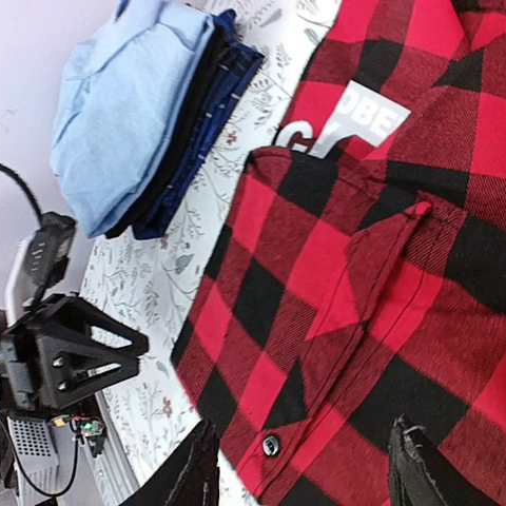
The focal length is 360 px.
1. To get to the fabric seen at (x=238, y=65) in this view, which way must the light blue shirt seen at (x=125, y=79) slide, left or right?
right
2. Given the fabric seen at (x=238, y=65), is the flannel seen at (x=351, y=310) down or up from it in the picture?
down
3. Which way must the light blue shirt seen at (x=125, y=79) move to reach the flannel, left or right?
right
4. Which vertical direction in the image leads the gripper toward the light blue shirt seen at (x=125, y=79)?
up
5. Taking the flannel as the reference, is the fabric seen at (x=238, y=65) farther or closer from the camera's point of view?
farther
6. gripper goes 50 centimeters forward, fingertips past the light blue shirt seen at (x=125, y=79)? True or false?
true
